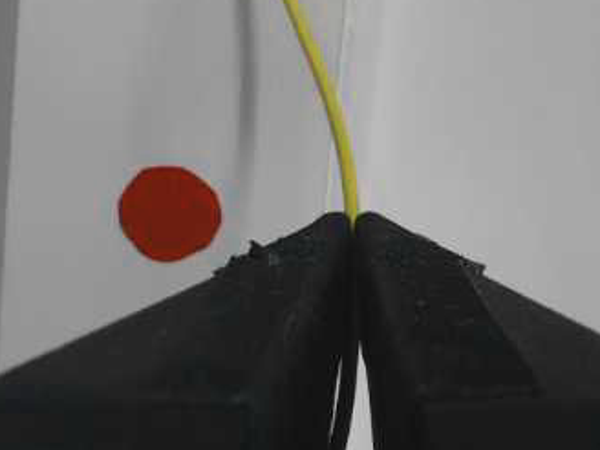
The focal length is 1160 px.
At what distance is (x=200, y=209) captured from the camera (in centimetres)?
19.1

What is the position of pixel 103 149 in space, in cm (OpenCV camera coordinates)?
(-3.2, -1.2, 18.9)

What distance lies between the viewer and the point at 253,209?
191mm

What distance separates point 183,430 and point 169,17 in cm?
12.1

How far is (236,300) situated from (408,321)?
0.016 metres

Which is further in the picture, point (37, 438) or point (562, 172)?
point (562, 172)

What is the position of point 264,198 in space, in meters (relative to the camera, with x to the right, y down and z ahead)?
(-0.006, -0.004, 0.190)

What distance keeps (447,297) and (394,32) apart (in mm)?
94

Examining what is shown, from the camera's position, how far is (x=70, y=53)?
18.6 centimetres

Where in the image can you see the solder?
(304,44)

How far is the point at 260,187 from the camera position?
19.0cm

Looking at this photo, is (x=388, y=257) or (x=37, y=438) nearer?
(x=37, y=438)

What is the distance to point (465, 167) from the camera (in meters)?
0.201

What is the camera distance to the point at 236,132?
0.616 ft

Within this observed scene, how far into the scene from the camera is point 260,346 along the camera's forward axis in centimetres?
9.1

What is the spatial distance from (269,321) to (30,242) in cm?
10.3

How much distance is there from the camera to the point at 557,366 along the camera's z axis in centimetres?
8.7

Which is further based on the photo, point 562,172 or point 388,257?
point 562,172
